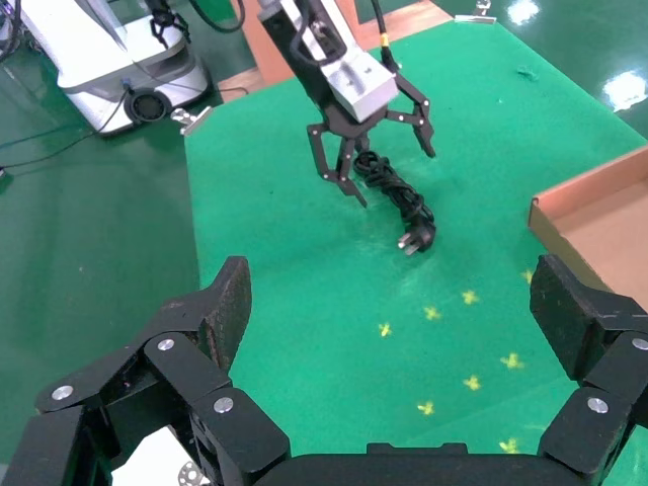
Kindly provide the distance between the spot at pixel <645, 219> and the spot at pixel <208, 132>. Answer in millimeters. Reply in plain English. Between the spot at pixel <645, 219> and the spot at pixel <208, 132>, the distance is 606 mm.
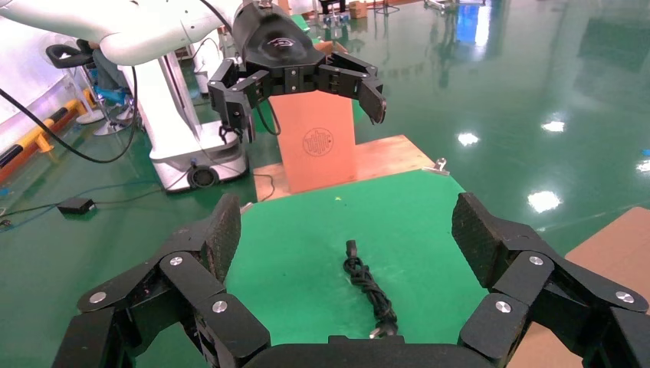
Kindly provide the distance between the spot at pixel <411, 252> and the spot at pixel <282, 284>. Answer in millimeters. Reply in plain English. Between the spot at pixel <411, 252> and the spot at pixel <282, 284>, the distance is 260 mm.
